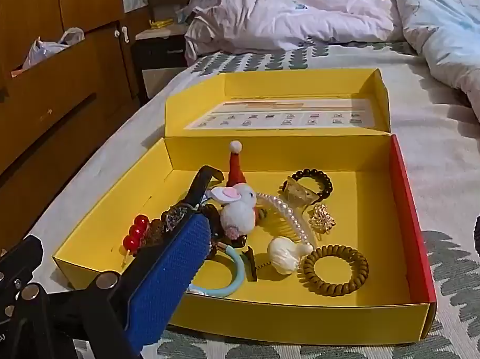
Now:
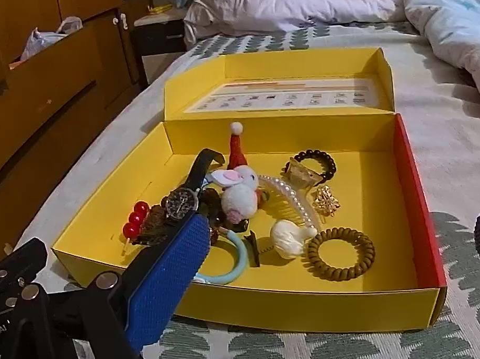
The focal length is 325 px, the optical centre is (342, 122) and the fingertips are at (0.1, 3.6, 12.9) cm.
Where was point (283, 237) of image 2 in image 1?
[279, 253]
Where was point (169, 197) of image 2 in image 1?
[168, 212]
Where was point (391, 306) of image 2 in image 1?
[384, 320]
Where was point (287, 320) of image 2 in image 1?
[282, 332]
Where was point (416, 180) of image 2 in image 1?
[409, 199]
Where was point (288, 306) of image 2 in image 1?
[284, 318]
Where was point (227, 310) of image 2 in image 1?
[225, 322]
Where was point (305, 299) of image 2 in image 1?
[300, 312]
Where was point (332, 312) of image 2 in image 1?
[327, 325]
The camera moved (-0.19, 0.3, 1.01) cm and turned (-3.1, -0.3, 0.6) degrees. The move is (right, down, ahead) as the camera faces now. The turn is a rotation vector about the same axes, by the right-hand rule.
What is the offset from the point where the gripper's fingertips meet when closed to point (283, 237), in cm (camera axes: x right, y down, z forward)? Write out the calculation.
Match in image 1: (279, 253)
Lens distortion: too large to triangulate
Estimated depth ≈ 24.5 cm
Right of the camera ≈ -4.8 cm
Down from the camera ≈ 9.2 cm
From the fingertips = (right, down, depth) - fingertips = (-4.8, 9.2, 24.5) - (0.1, 3.6, 12.9) = (-4.9, 5.6, 11.6) cm
Between the fingers? no
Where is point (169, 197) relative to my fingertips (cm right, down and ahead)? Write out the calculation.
Match in image 1: (168, 212)
Lens distortion: too large to triangulate
Estimated depth ≈ 30.2 cm
Right of the camera ≈ -18.4 cm
Down from the camera ≈ 8.0 cm
From the fingertips = (right, down, depth) - fingertips = (-18.4, 8.0, 30.2) - (0.1, 3.6, 12.9) = (-18.5, 4.4, 17.3) cm
Between the fingers? no
